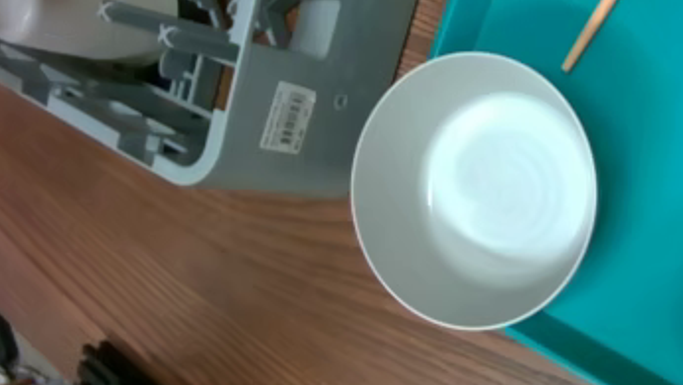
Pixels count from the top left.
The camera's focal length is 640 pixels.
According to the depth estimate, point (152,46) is 41.4 centimeters from the camera.
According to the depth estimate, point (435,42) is 31.9 centimeters from the camera.
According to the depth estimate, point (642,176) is 26.9 centimeters from the camera.
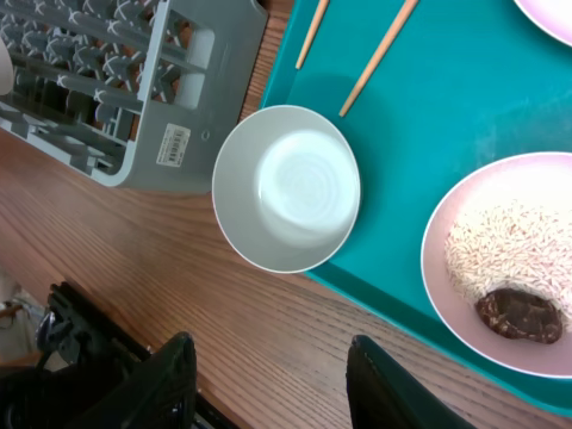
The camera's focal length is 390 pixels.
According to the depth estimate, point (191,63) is 28.1 centimeters from the camera.
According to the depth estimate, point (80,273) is 47.0 centimeters from the camera.
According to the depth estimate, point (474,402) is 27.3 centimeters from the camera.
